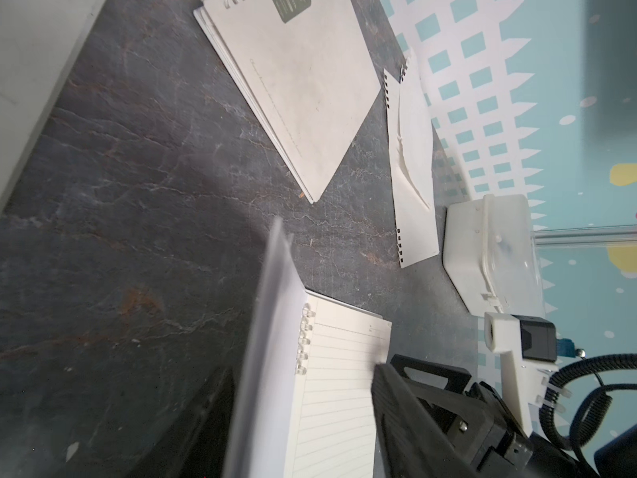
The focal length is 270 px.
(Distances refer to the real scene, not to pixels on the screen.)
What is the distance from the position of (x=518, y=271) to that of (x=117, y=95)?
0.561 metres

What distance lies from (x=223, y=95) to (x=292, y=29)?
10.3 cm

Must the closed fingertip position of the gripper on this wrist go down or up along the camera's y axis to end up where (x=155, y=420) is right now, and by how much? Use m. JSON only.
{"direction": "down", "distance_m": 0.038}

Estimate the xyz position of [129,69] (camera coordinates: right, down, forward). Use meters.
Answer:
(-0.098, -0.082, 0.129)

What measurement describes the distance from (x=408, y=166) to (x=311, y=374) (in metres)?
0.312

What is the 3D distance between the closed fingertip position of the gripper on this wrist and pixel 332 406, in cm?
17.3

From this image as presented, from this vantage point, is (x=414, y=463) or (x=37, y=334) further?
(x=37, y=334)

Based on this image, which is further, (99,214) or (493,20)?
(493,20)

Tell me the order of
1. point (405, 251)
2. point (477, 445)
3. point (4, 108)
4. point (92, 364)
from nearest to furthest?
point (4, 108), point (92, 364), point (477, 445), point (405, 251)

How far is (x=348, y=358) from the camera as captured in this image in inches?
10.47

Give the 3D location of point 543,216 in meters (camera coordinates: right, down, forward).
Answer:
(0.589, -0.058, 0.750)

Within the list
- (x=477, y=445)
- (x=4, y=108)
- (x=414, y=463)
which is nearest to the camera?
(x=414, y=463)

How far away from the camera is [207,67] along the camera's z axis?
163 millimetres

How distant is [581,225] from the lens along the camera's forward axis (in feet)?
2.445

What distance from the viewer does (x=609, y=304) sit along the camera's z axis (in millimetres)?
684

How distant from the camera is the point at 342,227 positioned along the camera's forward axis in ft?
0.893

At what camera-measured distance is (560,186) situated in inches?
25.71

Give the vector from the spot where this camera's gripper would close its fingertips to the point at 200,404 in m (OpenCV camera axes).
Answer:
(-0.026, -0.005, -0.023)

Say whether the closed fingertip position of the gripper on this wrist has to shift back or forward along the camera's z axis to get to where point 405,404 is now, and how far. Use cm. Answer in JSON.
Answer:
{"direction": "back", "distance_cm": 1.9}

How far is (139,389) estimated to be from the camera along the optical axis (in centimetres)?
12.6

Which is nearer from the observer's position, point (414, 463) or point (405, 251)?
point (414, 463)

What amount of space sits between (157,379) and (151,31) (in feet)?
0.574

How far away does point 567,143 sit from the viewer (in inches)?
21.88

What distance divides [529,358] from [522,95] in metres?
0.455

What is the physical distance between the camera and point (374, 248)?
32.4 cm

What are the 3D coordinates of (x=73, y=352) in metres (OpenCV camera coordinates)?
(-0.105, 0.045, 0.107)

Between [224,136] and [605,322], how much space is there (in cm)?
91.6
